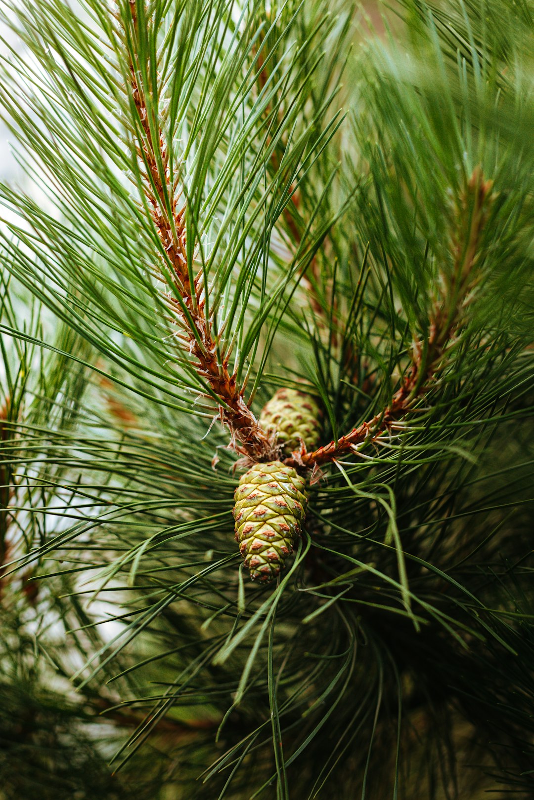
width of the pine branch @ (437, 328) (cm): 1.0
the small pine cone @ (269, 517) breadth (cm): 3.0
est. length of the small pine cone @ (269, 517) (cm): 5.1
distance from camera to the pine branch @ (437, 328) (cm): 31.2
